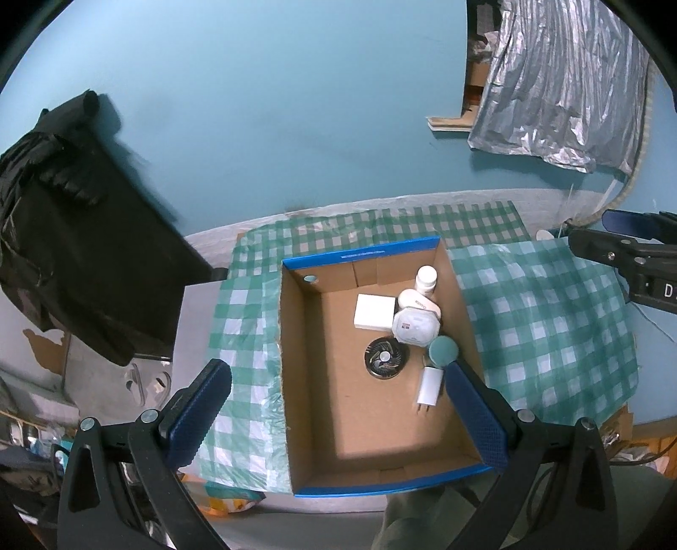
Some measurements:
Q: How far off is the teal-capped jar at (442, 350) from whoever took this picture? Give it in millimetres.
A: around 303 millimetres
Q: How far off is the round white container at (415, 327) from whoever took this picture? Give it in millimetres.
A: around 345 millimetres
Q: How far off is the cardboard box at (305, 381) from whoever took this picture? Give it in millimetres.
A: around 357 millimetres
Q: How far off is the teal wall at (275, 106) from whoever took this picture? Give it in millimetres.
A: around 548 millimetres
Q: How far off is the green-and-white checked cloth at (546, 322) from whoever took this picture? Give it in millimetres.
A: around 342 millimetres
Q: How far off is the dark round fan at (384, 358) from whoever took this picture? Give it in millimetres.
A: around 345 millimetres
